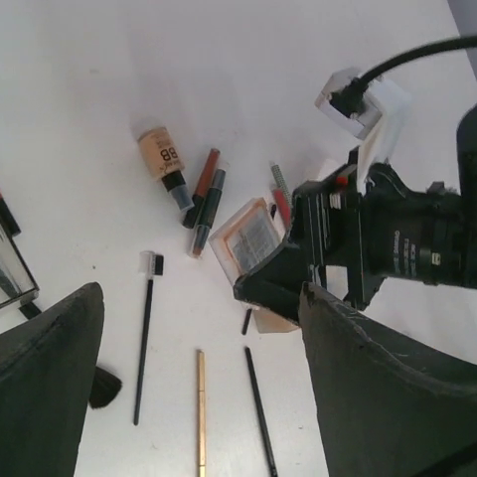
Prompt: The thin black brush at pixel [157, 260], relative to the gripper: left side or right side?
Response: Left

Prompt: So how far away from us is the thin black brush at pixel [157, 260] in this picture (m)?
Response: About 0.469 m

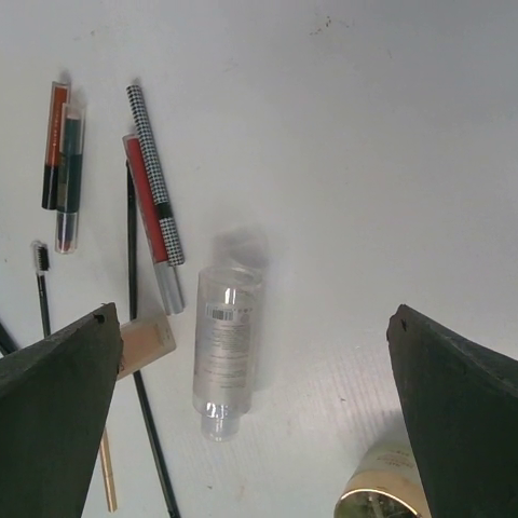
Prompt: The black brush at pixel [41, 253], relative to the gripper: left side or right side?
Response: Left

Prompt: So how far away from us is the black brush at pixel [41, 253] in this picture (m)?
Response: About 0.418 m

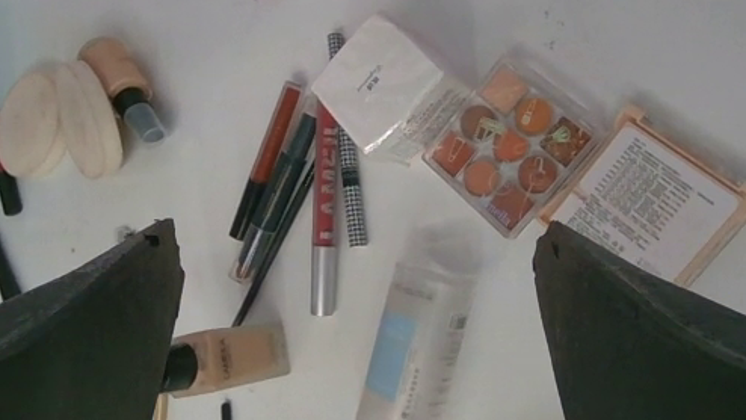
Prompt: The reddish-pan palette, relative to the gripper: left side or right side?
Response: Right

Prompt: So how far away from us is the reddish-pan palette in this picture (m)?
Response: About 0.325 m

